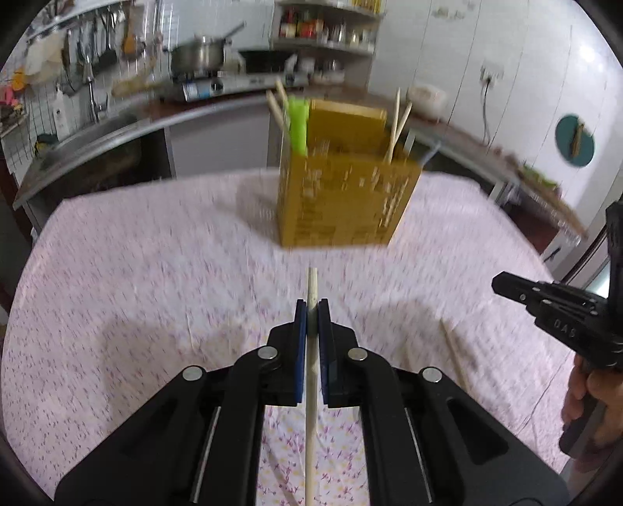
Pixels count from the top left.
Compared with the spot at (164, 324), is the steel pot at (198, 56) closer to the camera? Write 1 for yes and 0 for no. 0
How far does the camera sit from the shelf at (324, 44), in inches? 45.3 inches
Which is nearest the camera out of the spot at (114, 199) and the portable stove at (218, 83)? The spot at (114, 199)
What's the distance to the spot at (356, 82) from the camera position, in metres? 1.517 metres
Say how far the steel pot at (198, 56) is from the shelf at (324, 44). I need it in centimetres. 90.5 centimetres
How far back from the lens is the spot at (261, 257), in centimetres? 28.1 centimetres
